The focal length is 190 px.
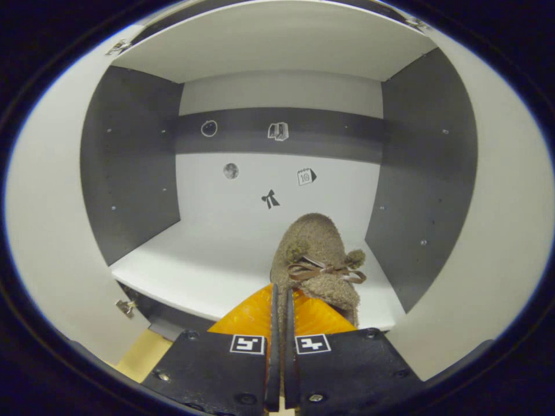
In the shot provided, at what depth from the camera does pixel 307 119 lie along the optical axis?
1.171 feet

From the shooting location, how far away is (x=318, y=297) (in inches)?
4.61

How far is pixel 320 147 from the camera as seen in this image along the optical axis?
0.373 meters

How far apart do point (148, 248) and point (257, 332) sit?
1.149ft

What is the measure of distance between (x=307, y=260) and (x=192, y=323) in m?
0.370

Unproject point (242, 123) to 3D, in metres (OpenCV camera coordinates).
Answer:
(-0.079, -0.218, 0.374)

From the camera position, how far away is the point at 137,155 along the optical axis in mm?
274

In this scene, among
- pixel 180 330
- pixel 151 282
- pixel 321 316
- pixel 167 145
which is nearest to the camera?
pixel 321 316

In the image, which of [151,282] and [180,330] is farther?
[180,330]

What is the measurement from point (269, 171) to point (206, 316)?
339 mm

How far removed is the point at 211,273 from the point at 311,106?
1.399 ft

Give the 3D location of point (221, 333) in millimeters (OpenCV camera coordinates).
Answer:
(-30, 74, 72)

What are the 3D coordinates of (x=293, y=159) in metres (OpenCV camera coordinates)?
(0.036, -0.120, 0.388)

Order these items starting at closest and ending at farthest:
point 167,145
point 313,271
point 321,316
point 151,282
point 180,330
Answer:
point 321,316 < point 313,271 < point 151,282 < point 180,330 < point 167,145

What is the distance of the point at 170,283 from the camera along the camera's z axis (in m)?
0.231

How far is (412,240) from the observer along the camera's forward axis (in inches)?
8.48

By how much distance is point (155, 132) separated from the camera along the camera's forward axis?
0.313 meters

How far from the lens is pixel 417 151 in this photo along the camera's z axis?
207 mm

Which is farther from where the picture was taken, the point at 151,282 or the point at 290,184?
the point at 290,184

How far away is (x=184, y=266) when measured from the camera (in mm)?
282

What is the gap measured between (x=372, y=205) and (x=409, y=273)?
0.222 metres

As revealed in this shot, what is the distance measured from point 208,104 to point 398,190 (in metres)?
0.465

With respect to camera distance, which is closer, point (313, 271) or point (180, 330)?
point (313, 271)
